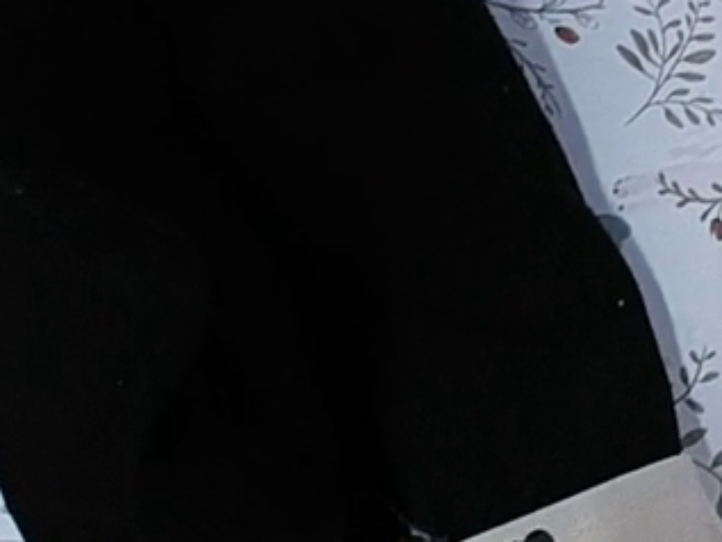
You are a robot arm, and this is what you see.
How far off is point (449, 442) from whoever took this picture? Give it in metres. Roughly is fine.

It's about 0.17m away.

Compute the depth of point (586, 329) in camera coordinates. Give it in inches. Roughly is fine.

It's about 7in away.

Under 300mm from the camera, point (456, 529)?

Yes.

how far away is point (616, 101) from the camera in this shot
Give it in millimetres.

Maybe 215mm.

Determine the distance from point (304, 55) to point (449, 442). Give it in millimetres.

~109mm

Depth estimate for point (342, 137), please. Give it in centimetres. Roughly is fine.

Looks like 20cm.

